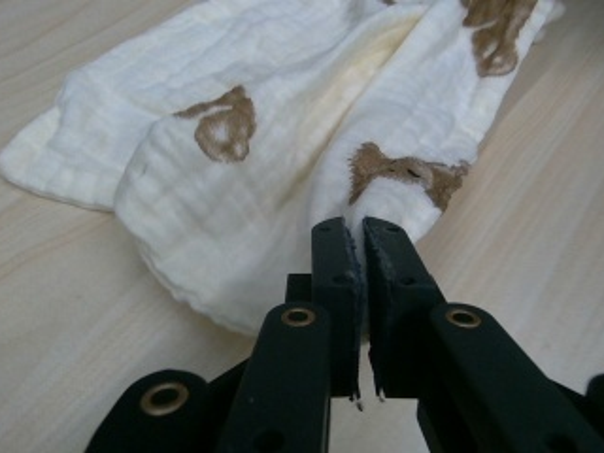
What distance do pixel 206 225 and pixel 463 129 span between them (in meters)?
0.129

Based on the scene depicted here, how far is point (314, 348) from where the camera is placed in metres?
0.064

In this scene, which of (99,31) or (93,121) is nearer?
(93,121)

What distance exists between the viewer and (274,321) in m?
0.071

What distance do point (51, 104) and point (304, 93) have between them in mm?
117

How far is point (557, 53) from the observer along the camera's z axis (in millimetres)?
246

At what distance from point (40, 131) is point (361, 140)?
5.46 inches

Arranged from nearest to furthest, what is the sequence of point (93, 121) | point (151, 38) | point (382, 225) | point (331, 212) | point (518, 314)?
point (382, 225) → point (331, 212) → point (518, 314) → point (93, 121) → point (151, 38)

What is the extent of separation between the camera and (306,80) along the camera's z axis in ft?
0.561

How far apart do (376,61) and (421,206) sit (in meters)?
0.091

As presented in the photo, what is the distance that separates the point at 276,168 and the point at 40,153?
0.333 feet

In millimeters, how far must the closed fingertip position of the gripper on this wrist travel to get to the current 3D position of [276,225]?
43

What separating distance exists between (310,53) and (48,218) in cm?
15.0

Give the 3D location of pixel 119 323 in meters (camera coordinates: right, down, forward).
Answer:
(-0.065, 0.035, 0.148)

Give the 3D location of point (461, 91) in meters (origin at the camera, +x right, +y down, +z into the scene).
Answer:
(0.079, -0.067, 0.199)

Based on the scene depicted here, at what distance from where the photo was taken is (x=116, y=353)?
143 mm

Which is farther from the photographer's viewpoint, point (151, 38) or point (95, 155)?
point (151, 38)

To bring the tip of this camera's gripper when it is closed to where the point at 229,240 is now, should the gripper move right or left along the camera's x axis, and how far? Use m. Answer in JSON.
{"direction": "left", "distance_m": 0.040}

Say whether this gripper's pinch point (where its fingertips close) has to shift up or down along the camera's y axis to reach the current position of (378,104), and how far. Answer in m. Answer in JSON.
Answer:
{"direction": "up", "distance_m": 0.059}

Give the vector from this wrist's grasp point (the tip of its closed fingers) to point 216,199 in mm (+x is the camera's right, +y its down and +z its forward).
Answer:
(-44, -17, 29)

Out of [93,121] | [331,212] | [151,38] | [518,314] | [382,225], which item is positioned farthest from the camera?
[151,38]

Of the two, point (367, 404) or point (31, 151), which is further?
point (31, 151)

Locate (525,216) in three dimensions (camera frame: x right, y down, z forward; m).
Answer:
(0.104, -0.005, 0.186)

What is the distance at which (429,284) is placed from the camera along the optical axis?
3.01 inches

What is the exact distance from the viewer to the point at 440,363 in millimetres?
64

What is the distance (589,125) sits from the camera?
0.717 feet

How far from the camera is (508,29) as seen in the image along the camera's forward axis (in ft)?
0.683
